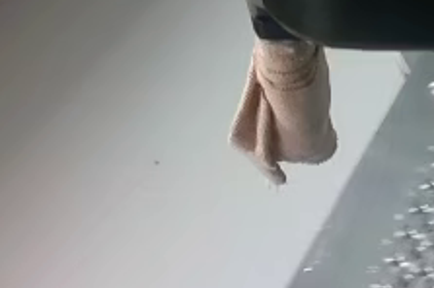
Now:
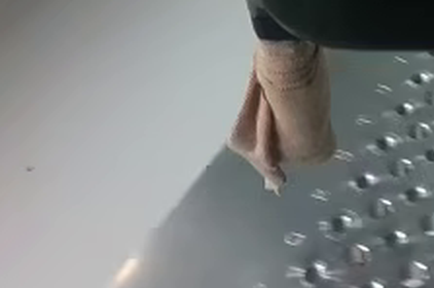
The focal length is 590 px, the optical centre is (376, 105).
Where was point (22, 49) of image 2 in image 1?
[141, 49]
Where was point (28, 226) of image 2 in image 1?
[159, 213]
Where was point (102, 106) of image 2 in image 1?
[209, 103]
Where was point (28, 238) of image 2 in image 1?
[160, 224]
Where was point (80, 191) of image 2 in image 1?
[197, 183]
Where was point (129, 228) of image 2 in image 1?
[237, 217]
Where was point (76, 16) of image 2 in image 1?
[183, 15]
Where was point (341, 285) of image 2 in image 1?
out of view
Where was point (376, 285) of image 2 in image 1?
out of view
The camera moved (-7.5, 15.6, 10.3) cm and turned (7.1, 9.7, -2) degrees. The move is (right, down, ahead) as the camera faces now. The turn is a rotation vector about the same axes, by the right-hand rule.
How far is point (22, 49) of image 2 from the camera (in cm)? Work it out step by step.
Same point in image 1: (141, 49)
Lens distortion: small
Corrected for the turn = (141, 49) rotated by (-7.1, -9.7, 2) degrees = (18, 110)
Disparity in y = 110 − 49 = 61 px
Pixels from centre = 110 − 105 = 5 px
Depth = (focal length × move down − pixels from centre × move ahead) ÷ disparity = (590 × 15.6 − 5 × 10.3) ÷ 61 = (9204 − 51.5) ÷ 61 = 9152.5 ÷ 61 = 150.0 cm
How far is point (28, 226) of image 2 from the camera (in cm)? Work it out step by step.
Same point in image 1: (159, 213)
Lens distortion: small
Corrected for the turn = (159, 213) rotated by (-7.1, -9.7, 2) degrees = (22, 293)
Disparity in y = 293 − 226 = 67 px
Pixels from centre = 293 − 105 = 188 px
Depth = (focal length × move down − pixels from centre × move ahead) ÷ disparity = (590 × 15.6 − 188 × 10.3) ÷ 67 = (9204 − 1936.4) ÷ 67 = 7267.6 ÷ 67 = 108.5 cm
